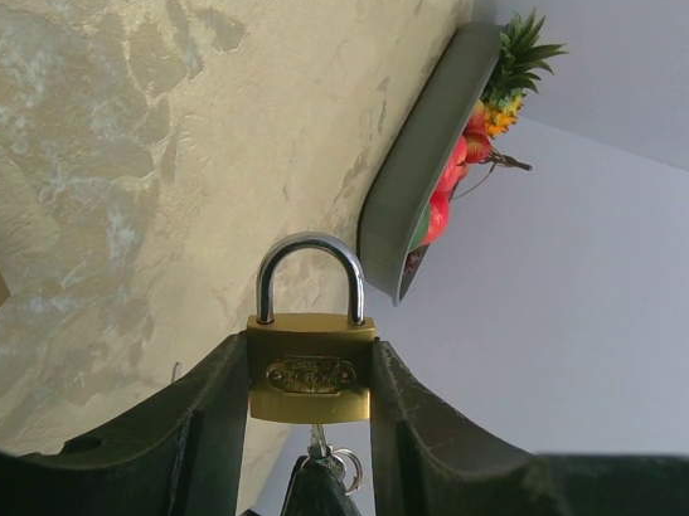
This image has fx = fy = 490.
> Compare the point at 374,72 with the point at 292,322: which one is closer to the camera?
The point at 292,322
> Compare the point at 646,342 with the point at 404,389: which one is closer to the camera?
The point at 404,389
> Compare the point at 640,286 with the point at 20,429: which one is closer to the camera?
The point at 20,429
